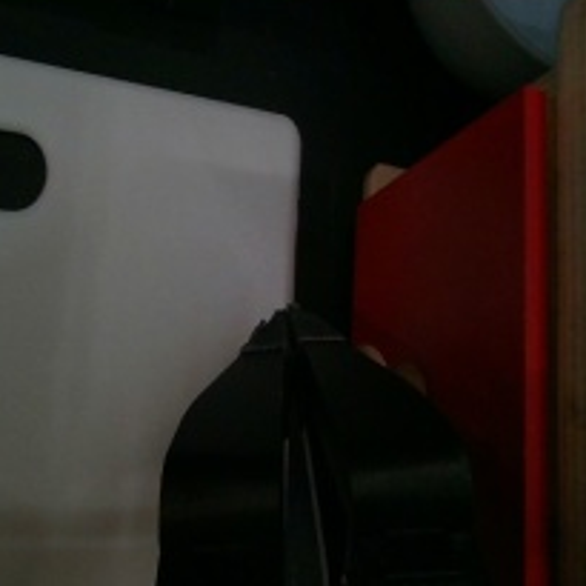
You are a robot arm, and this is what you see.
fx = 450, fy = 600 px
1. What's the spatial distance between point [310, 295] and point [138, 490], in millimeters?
93 millimeters
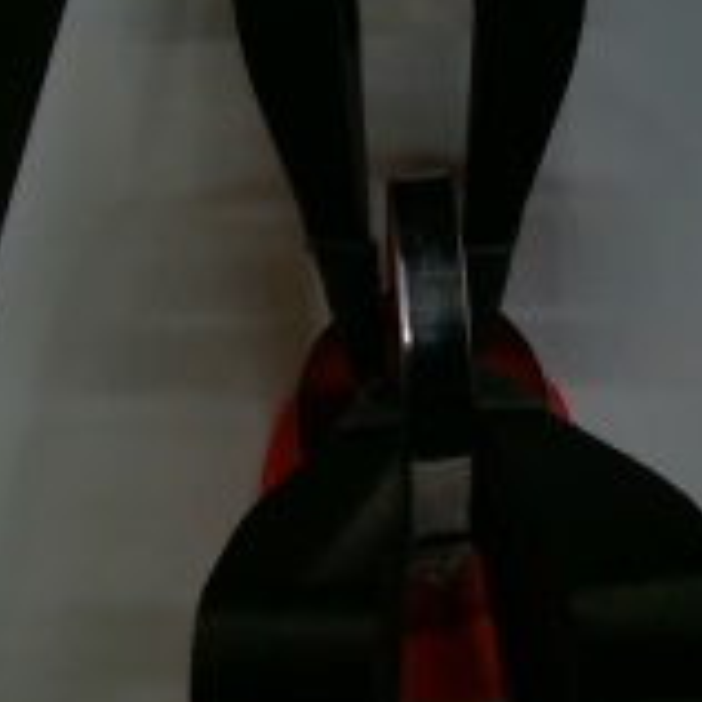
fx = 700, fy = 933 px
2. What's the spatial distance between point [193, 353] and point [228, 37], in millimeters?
103 millimeters
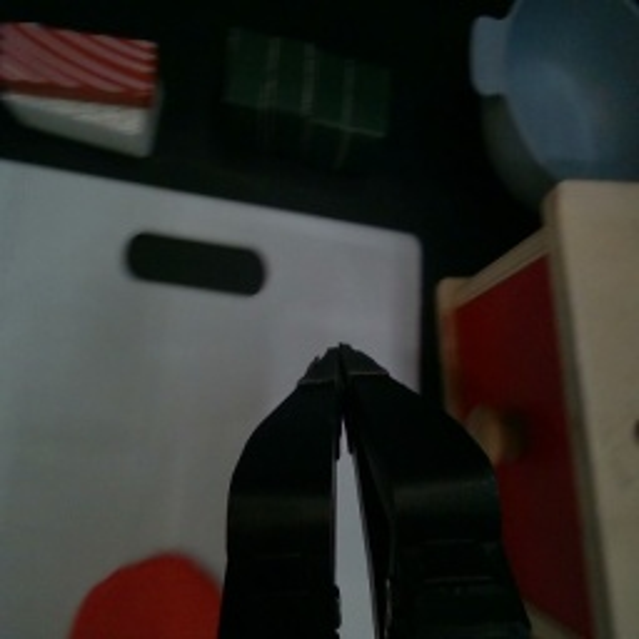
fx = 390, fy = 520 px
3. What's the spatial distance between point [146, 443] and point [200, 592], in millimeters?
68 millimeters
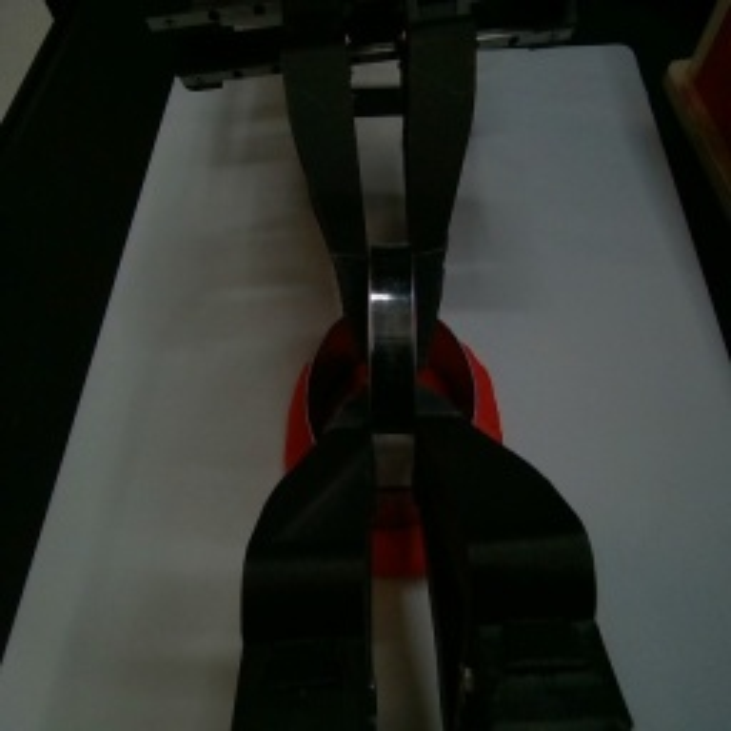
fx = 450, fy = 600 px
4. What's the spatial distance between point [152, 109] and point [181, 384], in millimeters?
145 millimeters
